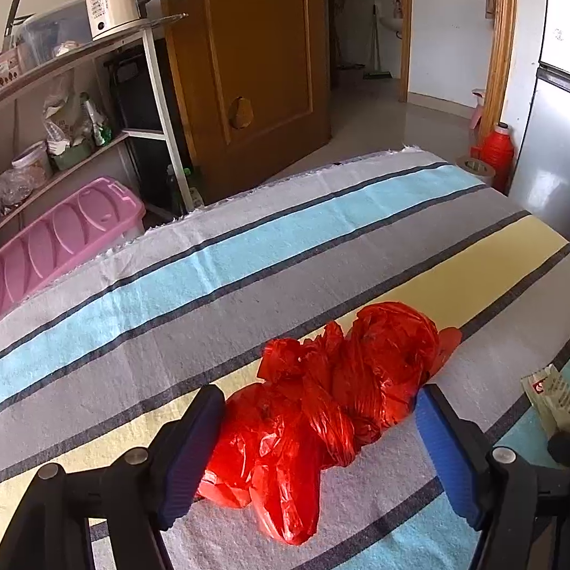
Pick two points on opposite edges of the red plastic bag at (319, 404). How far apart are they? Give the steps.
True span ≈ 4.8 cm
Edges: (260, 362), (371, 442)
Apparent span = √((371 - 260)² + (442 - 362)²) = 137 px
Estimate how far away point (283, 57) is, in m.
1.022
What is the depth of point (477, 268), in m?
0.204
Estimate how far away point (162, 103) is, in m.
0.666
